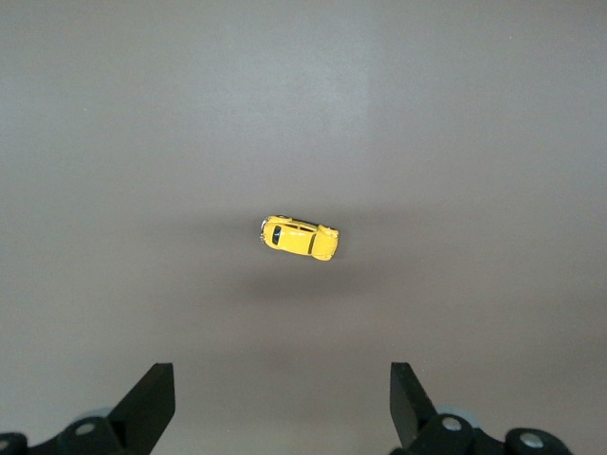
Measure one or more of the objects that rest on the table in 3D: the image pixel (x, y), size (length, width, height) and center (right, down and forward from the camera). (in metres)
yellow toy car: [281, 232]; [0.106, 0.046, 0.033]; [-0.006, 0.012, 0.515] m

